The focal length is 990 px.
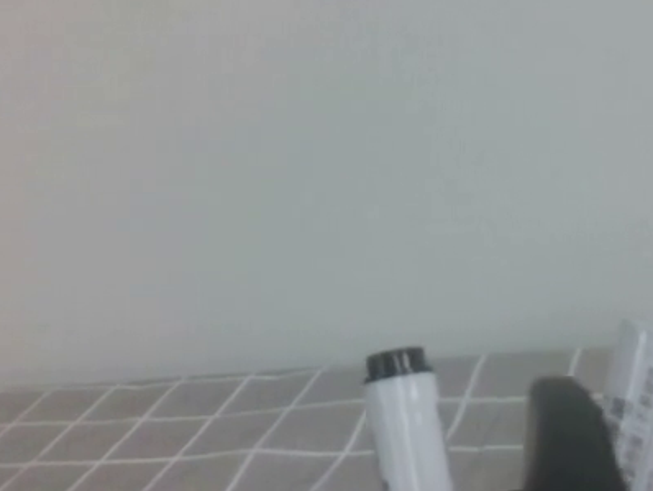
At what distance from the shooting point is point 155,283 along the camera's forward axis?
23.21 inches

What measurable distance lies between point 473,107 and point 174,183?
17.7 cm

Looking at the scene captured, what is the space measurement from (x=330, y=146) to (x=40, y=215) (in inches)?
7.78

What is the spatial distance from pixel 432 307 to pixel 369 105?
114 mm

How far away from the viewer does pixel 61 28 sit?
53.3 centimetres

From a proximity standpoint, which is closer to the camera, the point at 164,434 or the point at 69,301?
the point at 164,434

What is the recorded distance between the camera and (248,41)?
19.49 inches

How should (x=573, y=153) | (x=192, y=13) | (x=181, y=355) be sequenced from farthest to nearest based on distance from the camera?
(x=181, y=355), (x=192, y=13), (x=573, y=153)

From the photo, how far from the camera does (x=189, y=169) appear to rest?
0.544m

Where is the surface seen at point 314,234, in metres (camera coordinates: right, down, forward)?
(-0.007, -0.006, 0.533)

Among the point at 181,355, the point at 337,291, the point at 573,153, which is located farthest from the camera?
the point at 181,355

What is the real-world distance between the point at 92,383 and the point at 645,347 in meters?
0.496

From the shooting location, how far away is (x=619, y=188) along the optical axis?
1.495 feet

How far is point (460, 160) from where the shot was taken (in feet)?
1.577

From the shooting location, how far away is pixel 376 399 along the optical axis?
0.197m

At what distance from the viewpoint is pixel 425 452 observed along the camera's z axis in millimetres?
191

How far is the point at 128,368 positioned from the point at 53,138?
0.152 meters

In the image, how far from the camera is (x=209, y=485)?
466mm

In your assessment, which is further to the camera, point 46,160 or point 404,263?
point 46,160

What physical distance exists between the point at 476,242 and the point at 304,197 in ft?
0.310

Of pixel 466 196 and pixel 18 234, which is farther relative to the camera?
pixel 18 234

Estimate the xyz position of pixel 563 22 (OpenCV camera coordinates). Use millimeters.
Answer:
(103, -98, 432)

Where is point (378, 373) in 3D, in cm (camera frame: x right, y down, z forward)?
(1.0, 2.6, 19.8)
